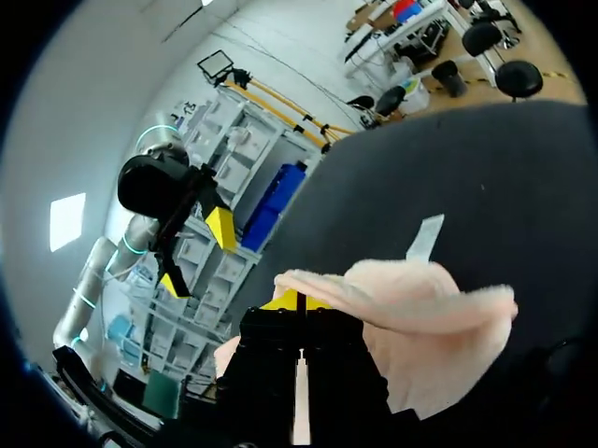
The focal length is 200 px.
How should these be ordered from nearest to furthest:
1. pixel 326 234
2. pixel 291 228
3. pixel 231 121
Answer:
pixel 326 234 → pixel 291 228 → pixel 231 121

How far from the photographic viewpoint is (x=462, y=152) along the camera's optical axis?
5.97 inches

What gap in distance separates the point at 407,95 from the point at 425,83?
52.3cm

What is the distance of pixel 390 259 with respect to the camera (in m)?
0.191

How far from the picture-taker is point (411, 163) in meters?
0.225

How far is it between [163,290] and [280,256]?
6.658ft

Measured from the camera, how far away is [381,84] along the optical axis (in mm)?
1743

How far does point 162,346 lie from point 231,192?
2.362m

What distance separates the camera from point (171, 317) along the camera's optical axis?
1.703m

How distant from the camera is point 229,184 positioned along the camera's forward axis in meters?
1.520

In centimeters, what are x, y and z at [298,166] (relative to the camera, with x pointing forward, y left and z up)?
(175.9, 4.6, 50.0)

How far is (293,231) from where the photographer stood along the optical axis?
1.628 feet

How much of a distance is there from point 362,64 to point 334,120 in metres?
0.787

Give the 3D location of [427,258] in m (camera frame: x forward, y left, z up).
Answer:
(0.140, -0.104, -0.031)

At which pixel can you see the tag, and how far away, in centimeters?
(429,236), 15.2 centimeters

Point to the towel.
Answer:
(420,313)

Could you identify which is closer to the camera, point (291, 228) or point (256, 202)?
point (291, 228)

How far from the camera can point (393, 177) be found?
0.247 m
